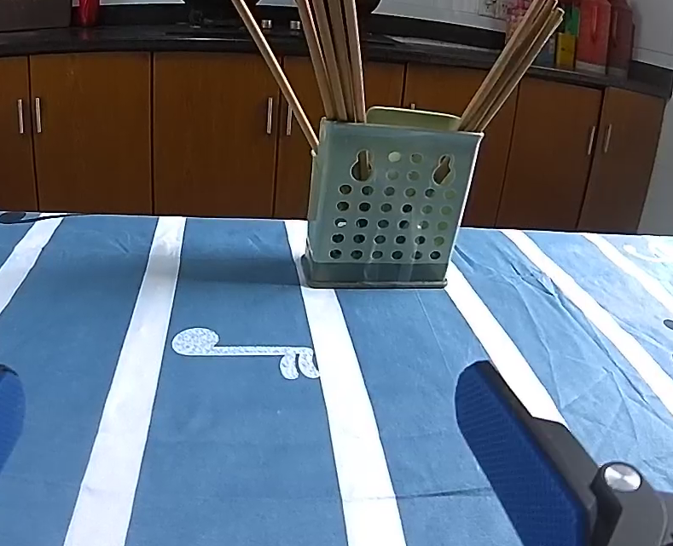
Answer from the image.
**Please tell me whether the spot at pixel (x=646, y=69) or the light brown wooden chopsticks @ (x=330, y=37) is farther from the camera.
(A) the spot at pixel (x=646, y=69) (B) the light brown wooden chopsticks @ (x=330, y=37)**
A

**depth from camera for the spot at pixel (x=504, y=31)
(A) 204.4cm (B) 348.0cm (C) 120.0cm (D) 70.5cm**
A

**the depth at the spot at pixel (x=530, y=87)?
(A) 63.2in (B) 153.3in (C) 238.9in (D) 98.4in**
A

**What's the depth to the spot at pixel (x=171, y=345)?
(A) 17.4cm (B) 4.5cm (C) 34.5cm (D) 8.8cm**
C

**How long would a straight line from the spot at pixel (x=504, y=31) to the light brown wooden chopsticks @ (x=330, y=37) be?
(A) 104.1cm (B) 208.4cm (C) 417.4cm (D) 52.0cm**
B

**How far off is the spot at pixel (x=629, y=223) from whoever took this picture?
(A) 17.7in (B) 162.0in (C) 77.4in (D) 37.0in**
C

